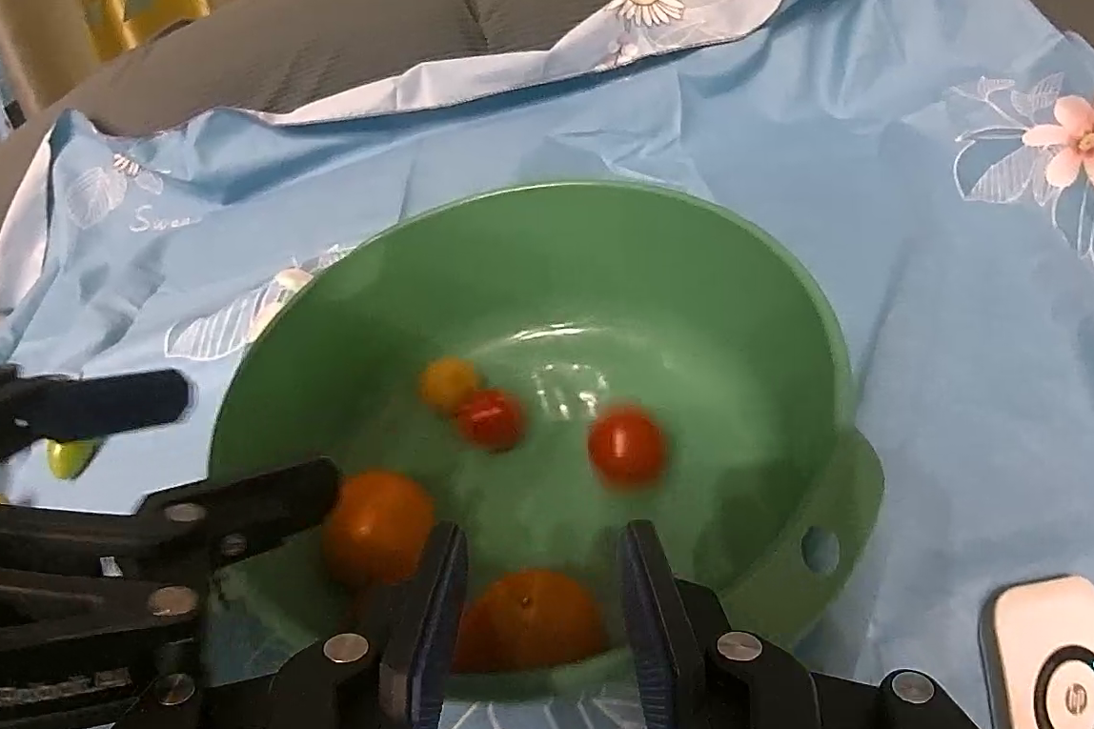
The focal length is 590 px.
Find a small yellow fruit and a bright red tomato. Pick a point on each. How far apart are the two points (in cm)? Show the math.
Small yellow fruit: at (446, 380), depth ≈ 25.3 cm
Bright red tomato: at (626, 445), depth ≈ 21.5 cm
Gap in the image plane ≈ 7.7 cm
Depth gap = 25.3 - 21.5 = 3.8 cm
Total distance = √(gap in the image plane² + depth gap²) = √(7.7² + 3.8²) = 8.6 cm
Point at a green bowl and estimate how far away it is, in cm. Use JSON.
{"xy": [584, 294], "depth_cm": 26.2}
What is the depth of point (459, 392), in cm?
25.2
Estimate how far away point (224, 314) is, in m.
0.32
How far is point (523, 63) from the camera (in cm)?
46.6
